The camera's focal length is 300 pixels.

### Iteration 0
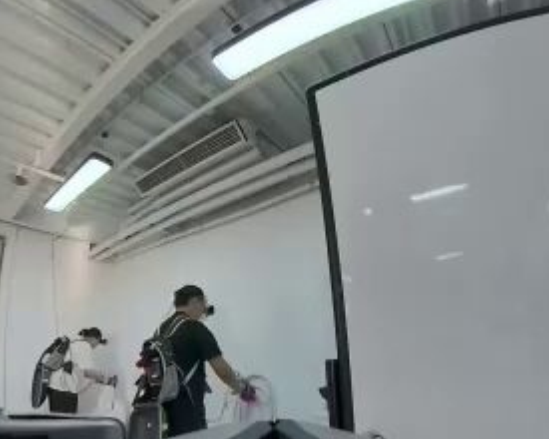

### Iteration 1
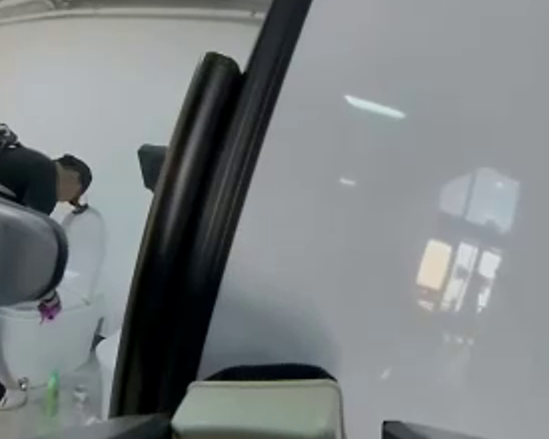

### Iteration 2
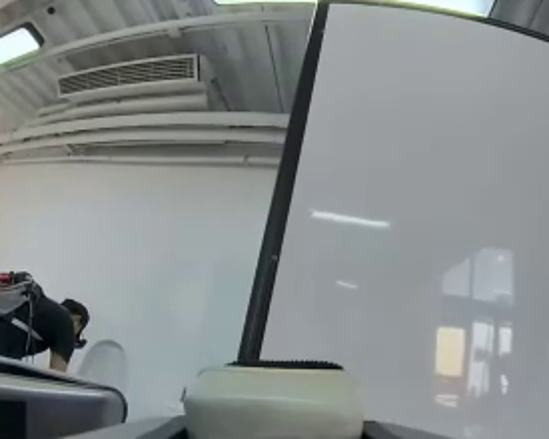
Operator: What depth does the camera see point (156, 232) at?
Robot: That's 7.5 feet.
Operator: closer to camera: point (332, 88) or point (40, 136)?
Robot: Closer: point (332, 88)
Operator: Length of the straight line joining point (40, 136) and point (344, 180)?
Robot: They're about 11.2 feet apart.
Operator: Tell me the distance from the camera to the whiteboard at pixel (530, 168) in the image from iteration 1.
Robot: Estimated at 0.4 feet.
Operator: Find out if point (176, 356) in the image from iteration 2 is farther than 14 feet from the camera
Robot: no
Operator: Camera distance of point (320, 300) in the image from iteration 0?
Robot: Around 7.5 feet.
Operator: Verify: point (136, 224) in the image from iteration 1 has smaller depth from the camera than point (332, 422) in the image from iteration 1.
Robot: no
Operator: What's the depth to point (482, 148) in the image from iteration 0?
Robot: 1.4 feet.
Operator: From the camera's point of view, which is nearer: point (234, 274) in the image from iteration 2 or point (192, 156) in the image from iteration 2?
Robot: It looks like point (234, 274) in the image from iteration 2 is nearer.
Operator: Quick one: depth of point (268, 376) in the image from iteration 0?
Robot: 7.6 feet or so.
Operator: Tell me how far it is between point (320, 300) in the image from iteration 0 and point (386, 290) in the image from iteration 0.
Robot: About 6.3 feet, straight-line.
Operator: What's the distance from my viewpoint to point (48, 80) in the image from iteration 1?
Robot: 6.9 feet from the camera.
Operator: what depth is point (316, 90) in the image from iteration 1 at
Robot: 0.4 feet or so.
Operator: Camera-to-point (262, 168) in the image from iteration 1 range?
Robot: Maybe 0.4 feet.
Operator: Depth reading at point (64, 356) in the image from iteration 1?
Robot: It's roughly 4.9 feet from the lens.
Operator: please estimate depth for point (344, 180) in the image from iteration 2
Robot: I'd estimate 1.0 feet.
